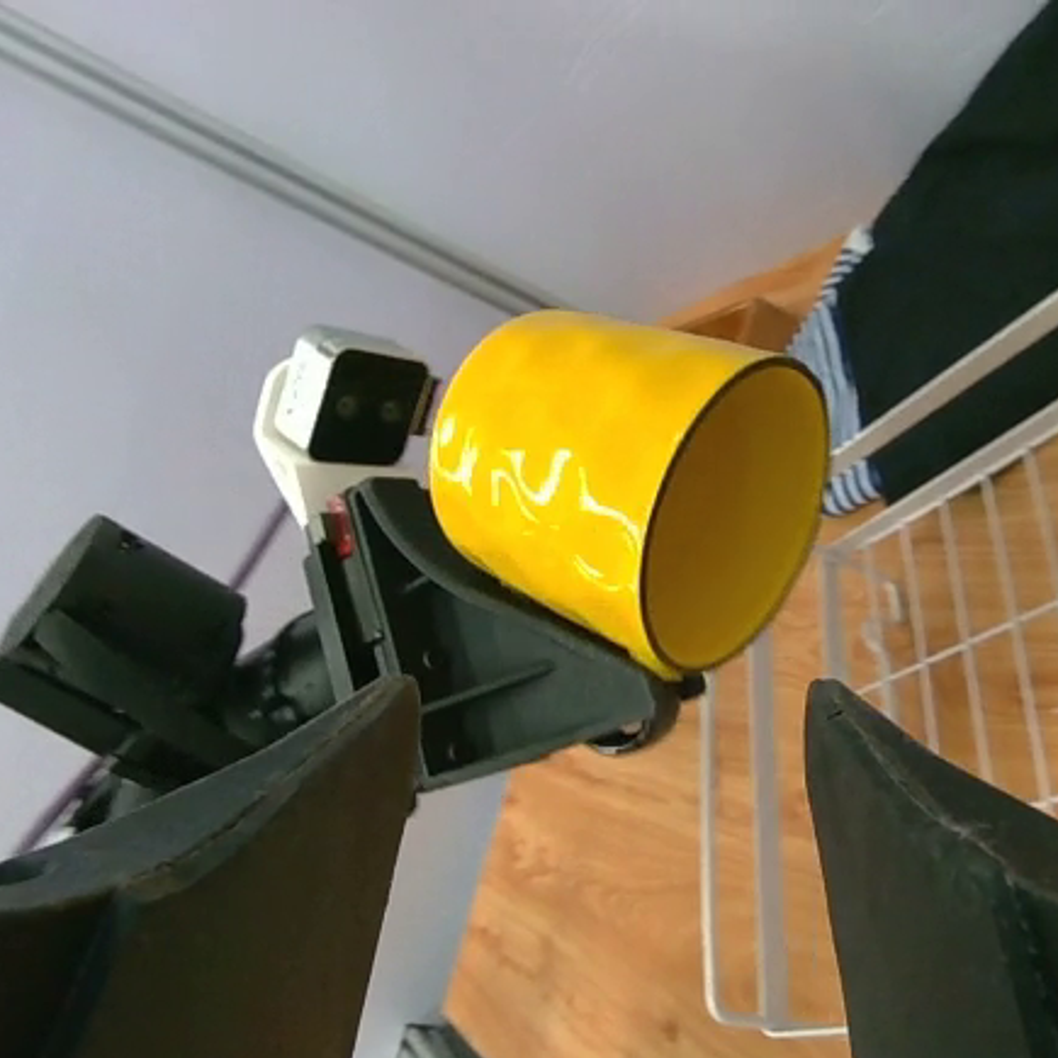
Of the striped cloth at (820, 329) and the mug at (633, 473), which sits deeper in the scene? striped cloth
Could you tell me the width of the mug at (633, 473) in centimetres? 7.9
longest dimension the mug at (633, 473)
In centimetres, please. 11.2
